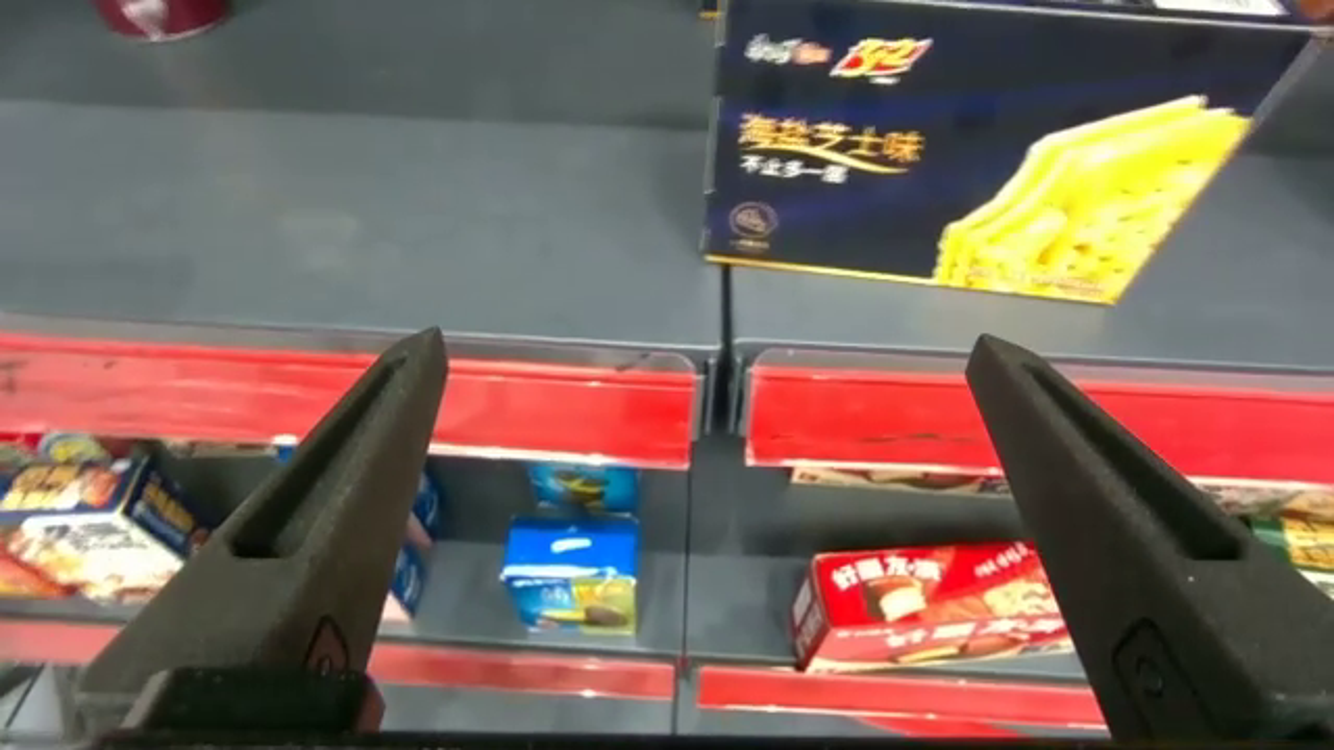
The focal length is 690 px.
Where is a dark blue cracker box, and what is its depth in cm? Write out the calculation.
Location: (980, 144)
Opposite edges: (713, 152), (1230, 152)
Size in pixels = 1230 - 713 = 517 px
Physical size ≈ 15.3 cm
Distance from the camera = focal length · physical size / size in pixels = 690 · 15.3 / 517 = 20.4 cm
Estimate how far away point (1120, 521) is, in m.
0.083
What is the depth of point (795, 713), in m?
0.574
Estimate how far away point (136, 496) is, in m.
0.481
